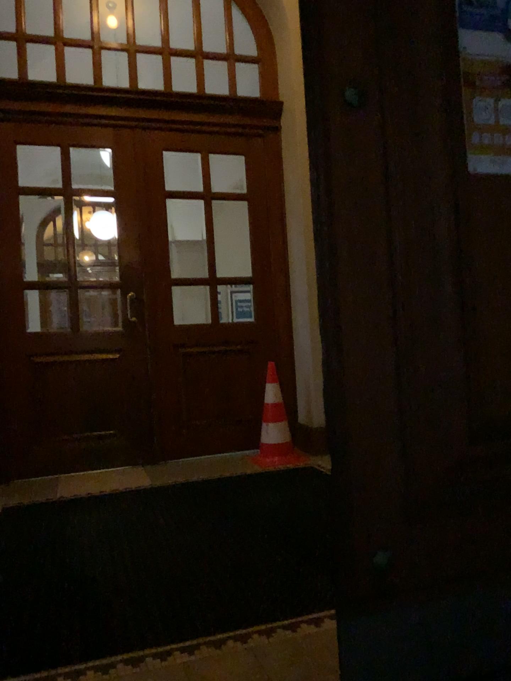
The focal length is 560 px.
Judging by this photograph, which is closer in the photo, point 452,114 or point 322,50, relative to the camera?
point 322,50

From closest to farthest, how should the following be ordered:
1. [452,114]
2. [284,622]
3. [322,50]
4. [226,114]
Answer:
1. [322,50]
2. [452,114]
3. [284,622]
4. [226,114]

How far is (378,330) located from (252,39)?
13.6ft

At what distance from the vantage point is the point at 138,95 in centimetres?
438

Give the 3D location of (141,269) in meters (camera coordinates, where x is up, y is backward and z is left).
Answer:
(0.50, -4.41, 0.89)

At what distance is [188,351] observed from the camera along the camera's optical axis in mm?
4512

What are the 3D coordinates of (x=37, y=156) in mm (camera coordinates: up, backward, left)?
(1317, -4215, 1623)

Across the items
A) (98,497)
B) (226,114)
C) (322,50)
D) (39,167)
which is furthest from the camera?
(226,114)

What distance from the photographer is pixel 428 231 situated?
138 centimetres

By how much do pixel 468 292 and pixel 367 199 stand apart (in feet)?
1.12

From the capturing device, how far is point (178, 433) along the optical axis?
445cm

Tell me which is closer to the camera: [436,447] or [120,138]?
[436,447]

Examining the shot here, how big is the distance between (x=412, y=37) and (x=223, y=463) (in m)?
3.41

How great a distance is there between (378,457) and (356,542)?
0.65 feet

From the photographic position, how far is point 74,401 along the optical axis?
4223mm

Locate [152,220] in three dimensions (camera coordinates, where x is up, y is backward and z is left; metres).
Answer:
(0.88, -4.41, 0.80)

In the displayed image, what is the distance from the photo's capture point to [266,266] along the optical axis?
4688 mm

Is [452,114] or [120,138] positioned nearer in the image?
[452,114]

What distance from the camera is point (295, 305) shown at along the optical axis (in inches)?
181

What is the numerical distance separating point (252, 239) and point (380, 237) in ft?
11.4

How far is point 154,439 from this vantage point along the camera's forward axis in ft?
14.4

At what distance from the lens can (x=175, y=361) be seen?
4.47 meters

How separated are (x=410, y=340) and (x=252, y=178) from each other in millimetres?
3687
